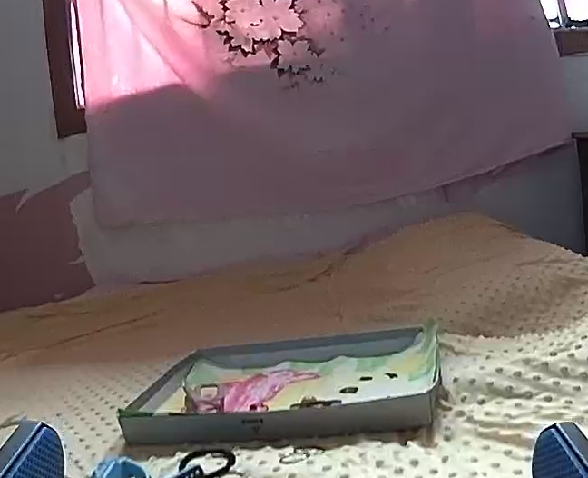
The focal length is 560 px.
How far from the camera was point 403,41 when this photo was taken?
1.405m

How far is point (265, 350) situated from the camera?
0.794 metres

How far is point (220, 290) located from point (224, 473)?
972 mm

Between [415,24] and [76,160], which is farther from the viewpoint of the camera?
[76,160]

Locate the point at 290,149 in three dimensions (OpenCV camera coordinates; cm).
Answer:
(-0.8, -23.7, 147.1)

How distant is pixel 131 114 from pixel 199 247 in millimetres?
428

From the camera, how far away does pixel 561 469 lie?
0.298 feet

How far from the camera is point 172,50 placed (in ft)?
4.889

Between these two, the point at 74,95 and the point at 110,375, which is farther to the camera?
the point at 74,95

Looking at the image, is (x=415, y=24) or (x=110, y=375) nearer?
(x=110, y=375)

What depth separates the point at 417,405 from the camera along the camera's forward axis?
0.505 meters

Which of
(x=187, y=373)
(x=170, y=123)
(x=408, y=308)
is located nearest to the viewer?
(x=187, y=373)

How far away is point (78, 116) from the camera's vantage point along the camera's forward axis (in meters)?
1.535

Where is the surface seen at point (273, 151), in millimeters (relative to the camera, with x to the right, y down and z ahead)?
(-54, -233, 1478)

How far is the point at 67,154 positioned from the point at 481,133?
3.849 ft

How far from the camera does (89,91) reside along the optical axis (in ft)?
4.990

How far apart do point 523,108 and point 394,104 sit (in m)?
0.347

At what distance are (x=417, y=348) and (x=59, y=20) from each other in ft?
4.684

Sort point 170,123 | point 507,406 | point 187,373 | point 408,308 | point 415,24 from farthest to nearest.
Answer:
point 170,123, point 415,24, point 408,308, point 187,373, point 507,406

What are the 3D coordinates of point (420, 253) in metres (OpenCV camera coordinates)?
(0.271, 0.029, 1.175)

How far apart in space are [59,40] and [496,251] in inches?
53.14

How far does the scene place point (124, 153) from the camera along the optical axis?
1521mm

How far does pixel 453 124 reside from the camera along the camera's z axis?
1.405 m
